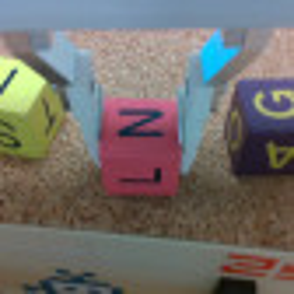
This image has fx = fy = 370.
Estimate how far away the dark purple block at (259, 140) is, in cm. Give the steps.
Physical size ~ 4.3 cm
Edge pixels: (259, 82), (259, 173)
Size in pixels = 173 - 82 = 91 px
Distance = focal length * physical size / size in pixels = 370 * 4.3 / 91 = 17.5 cm
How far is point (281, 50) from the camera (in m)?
0.238
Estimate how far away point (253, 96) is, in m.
0.170
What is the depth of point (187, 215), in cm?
17.5
